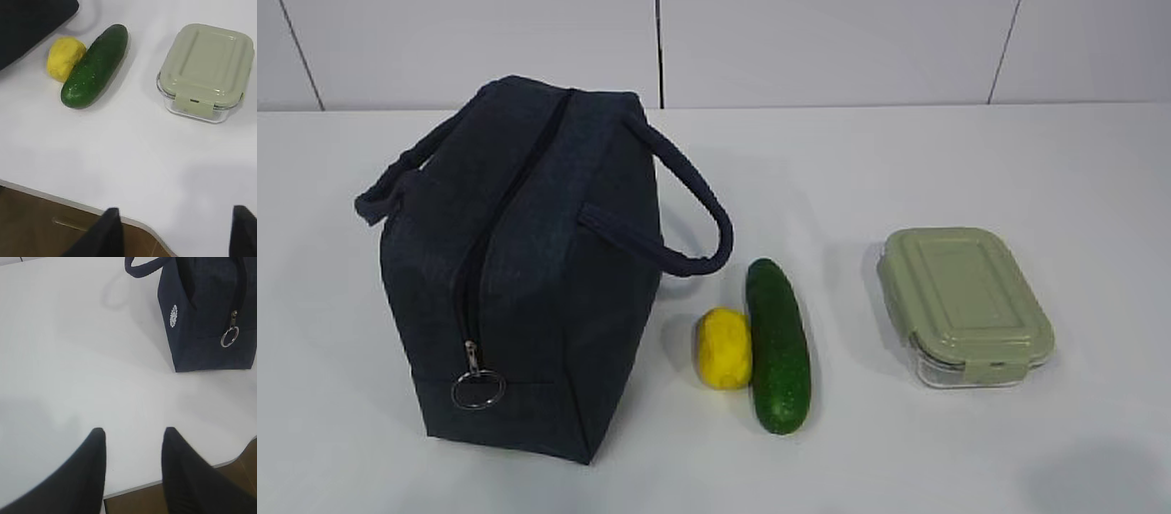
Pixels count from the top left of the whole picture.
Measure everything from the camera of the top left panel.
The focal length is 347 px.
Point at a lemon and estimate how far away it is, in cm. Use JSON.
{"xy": [65, 58], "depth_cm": 45.6}
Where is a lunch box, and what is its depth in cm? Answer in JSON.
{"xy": [207, 70], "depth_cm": 43.5}
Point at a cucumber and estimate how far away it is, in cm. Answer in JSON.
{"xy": [94, 65], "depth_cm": 45.3}
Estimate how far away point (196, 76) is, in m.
0.429
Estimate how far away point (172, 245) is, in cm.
37.2
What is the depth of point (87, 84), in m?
0.438
